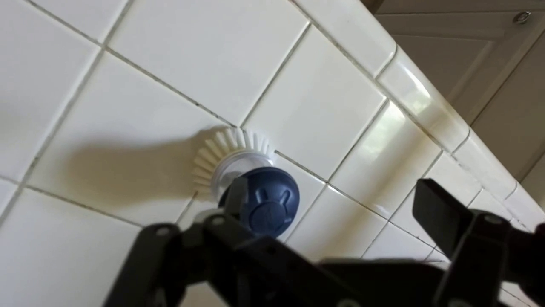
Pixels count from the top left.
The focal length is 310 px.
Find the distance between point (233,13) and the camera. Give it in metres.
The depth is 0.226m.
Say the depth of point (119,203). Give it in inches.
Depth: 9.8in.
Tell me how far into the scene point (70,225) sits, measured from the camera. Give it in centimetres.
Maybe 24.2cm.
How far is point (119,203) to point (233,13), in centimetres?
Estimated: 17.1cm.
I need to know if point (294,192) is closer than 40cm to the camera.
yes
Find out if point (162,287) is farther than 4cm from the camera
yes
